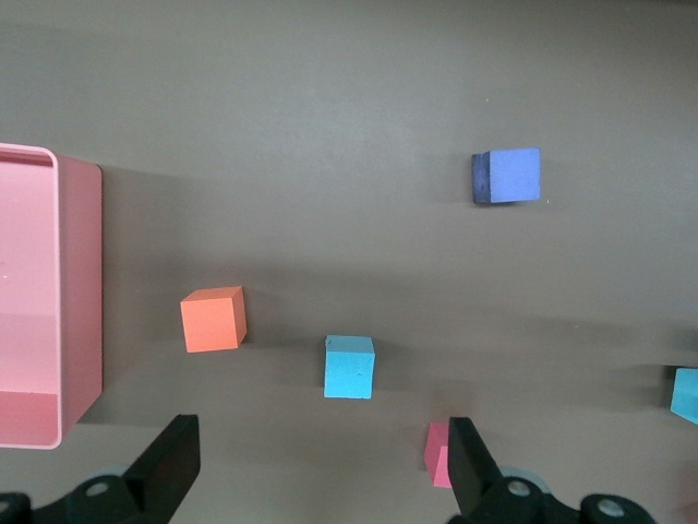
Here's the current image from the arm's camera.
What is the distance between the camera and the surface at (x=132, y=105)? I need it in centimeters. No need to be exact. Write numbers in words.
fifty centimetres
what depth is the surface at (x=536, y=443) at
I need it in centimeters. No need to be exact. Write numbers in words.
sixty-one centimetres
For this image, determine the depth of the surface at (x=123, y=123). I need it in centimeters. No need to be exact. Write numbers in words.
fifty centimetres
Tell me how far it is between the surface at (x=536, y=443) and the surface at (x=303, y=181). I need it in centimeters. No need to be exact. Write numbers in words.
fifty centimetres
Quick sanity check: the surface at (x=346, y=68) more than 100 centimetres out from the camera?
no
